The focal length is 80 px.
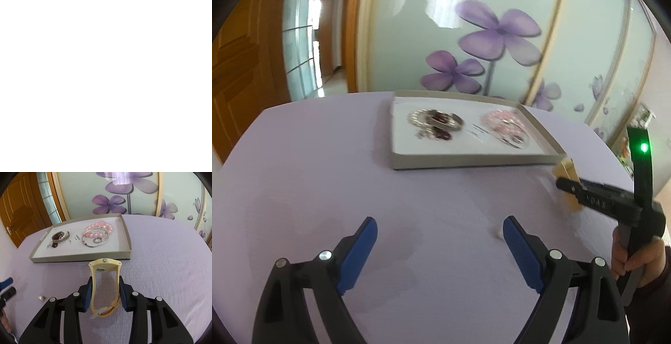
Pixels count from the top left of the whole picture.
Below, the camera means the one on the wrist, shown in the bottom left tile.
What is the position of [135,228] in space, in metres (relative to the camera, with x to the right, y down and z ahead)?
(0.095, -0.093, 0.236)

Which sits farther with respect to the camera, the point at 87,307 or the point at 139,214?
the point at 139,214

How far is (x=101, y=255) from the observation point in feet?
0.503

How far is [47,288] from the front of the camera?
0.138 metres

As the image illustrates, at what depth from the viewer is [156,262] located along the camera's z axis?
15.1 centimetres

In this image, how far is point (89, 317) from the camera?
103mm

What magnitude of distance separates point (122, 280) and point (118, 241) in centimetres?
12.0

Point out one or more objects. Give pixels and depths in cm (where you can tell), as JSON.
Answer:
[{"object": "wooden door", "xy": [17, 211]}, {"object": "pearl earring", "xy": [40, 297], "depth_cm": 11.5}, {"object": "ring", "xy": [97, 240]}, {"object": "pink bead bracelet", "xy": [98, 228]}, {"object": "grey tray", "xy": [127, 241]}, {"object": "cream-yellow watch", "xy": [104, 278], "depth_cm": 14.5}]

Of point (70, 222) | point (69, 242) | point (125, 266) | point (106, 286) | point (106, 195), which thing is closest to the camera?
point (106, 286)

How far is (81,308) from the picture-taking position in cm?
6.3

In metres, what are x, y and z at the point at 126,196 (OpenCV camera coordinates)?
(0.163, -0.478, 0.488)

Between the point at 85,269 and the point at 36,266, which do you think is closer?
the point at 85,269

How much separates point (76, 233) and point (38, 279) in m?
0.182

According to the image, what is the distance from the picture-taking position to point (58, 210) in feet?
1.790

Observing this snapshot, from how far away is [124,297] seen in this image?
0.078 meters

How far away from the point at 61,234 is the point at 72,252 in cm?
10.7

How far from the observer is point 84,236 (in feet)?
0.759

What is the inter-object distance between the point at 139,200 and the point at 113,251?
1.983ft
